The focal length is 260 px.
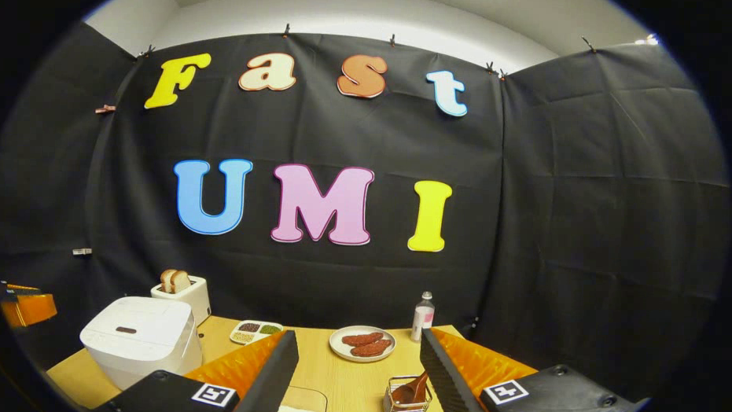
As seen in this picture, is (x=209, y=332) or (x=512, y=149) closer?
(x=209, y=332)

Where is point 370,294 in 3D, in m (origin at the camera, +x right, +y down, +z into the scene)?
(0.020, 0.392, 0.939)

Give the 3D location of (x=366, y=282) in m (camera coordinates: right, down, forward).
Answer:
(0.004, 0.335, 0.938)

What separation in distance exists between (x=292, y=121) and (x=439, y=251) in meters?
0.84

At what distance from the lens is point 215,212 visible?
0.81 m

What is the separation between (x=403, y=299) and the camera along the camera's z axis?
974 millimetres

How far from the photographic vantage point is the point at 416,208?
1.01m

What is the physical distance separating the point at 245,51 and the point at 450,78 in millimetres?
1017

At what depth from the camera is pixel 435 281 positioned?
1016 mm

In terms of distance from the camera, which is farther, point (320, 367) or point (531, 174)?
point (531, 174)

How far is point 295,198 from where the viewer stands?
88.1cm

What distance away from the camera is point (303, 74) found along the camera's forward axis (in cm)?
90.5

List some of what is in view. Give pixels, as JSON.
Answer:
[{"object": "cooker", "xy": [141, 337]}, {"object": "wire chopstick holder", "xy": [407, 401]}]

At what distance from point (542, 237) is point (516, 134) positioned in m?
0.60

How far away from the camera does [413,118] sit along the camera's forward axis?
1.04 m

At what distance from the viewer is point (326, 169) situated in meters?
0.92

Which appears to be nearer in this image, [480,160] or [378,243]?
[378,243]

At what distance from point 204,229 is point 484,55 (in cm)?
201.6
